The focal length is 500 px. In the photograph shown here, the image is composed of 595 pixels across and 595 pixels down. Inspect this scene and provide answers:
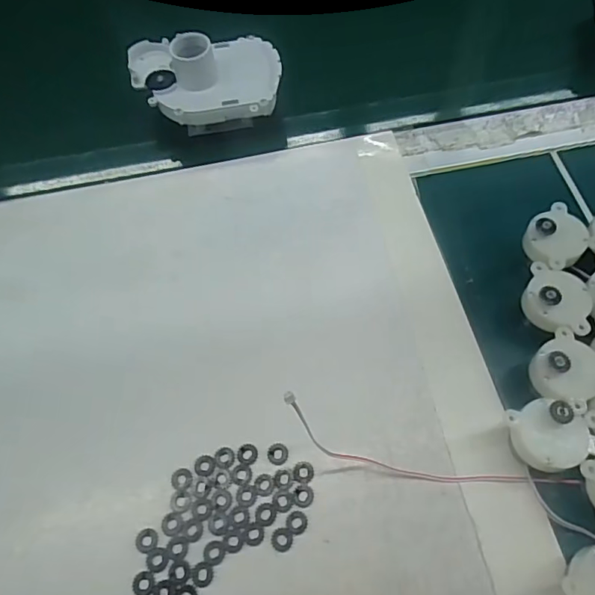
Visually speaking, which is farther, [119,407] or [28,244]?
[28,244]

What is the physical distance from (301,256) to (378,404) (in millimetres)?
103

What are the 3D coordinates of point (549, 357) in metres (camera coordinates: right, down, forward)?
(0.122, 0.029, 0.242)

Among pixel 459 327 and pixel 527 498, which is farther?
pixel 459 327

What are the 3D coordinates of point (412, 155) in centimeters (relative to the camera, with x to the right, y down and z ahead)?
(7.9, -9.7, 34.1)

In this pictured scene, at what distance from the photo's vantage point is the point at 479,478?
0.25 metres

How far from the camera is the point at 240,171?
340 mm

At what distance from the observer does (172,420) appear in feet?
0.89

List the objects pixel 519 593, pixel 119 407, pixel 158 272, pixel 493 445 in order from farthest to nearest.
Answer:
pixel 158 272
pixel 119 407
pixel 493 445
pixel 519 593

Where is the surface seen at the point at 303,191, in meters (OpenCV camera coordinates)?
(0.004, -0.071, 0.333)

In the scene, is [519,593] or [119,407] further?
[119,407]

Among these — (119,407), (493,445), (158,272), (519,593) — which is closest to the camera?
(519,593)

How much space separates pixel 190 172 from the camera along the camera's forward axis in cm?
34.7

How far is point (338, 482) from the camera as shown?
24.9cm

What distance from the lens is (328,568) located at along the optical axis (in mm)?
233

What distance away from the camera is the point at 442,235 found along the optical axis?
312 mm

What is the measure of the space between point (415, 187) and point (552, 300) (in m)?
0.12

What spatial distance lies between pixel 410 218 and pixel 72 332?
0.721 feet

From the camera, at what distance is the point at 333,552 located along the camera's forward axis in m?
0.24

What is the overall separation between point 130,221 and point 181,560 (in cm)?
20.4

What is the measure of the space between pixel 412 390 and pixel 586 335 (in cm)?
9.1

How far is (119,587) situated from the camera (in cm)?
23.2

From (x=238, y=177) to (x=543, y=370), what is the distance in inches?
8.62
